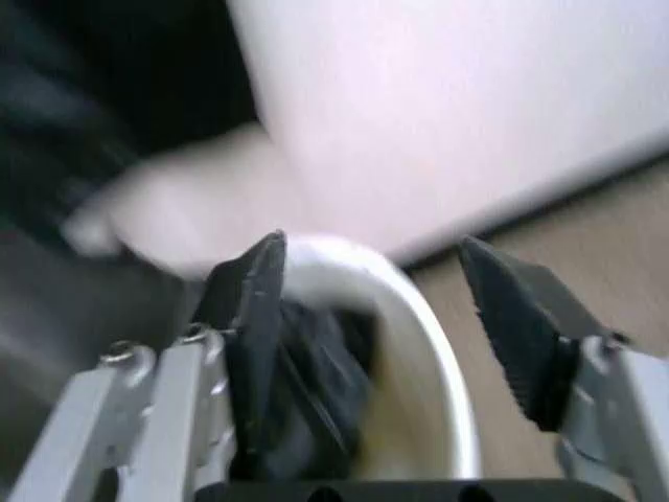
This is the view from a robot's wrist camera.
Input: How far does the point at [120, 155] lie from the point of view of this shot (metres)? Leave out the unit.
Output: 0.357
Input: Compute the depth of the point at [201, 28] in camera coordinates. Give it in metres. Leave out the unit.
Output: 0.307
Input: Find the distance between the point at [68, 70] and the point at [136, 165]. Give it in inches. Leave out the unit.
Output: 3.9
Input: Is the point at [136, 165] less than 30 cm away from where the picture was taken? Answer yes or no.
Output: No.
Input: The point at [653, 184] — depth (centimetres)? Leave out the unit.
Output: 58.0
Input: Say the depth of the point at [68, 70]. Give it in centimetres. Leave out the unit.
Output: 28.9
